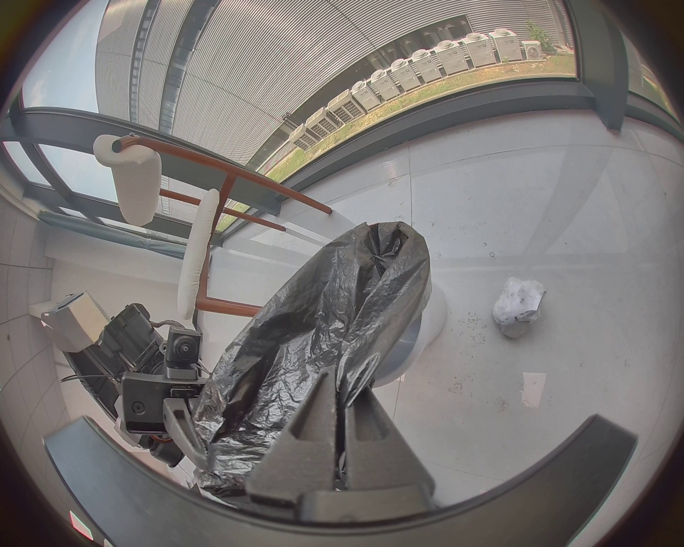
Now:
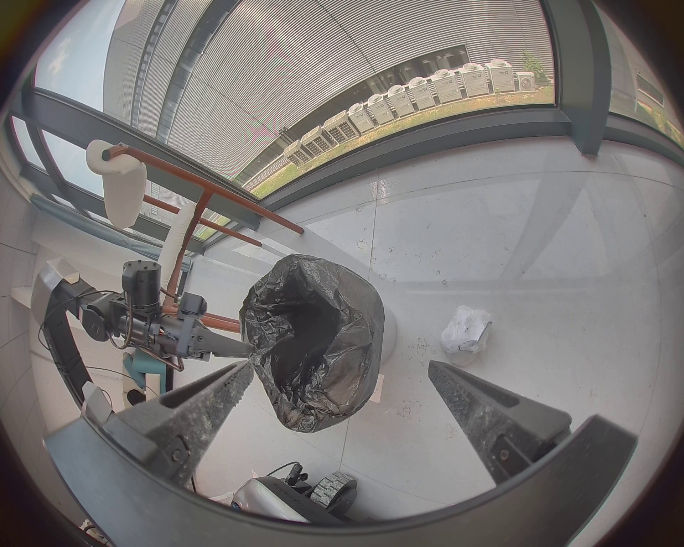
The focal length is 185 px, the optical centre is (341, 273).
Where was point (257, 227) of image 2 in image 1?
[278, 212]
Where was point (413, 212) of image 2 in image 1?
[451, 184]
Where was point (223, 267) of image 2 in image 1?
[246, 256]
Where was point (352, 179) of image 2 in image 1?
[379, 154]
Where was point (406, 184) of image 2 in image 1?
[440, 156]
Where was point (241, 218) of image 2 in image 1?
[261, 204]
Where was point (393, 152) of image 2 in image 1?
[422, 123]
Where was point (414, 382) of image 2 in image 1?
[466, 357]
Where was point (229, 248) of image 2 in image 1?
[248, 237]
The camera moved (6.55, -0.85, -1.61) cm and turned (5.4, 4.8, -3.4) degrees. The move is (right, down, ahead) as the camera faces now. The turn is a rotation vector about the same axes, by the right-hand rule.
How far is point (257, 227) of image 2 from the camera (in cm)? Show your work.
Match in image 1: (278, 212)
Lens distortion: small
With the camera's turn undone = (278, 212) rotated by (-5.4, -4.8, 3.4) degrees = (265, 225)
Parallax in x = 265 - 257 = 8 px, too small to triangulate
Depth ≈ 100.3 cm
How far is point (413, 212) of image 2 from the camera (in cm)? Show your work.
Match in image 1: (451, 184)
Lens distortion: too large to triangulate
Depth ≈ 45.2 cm
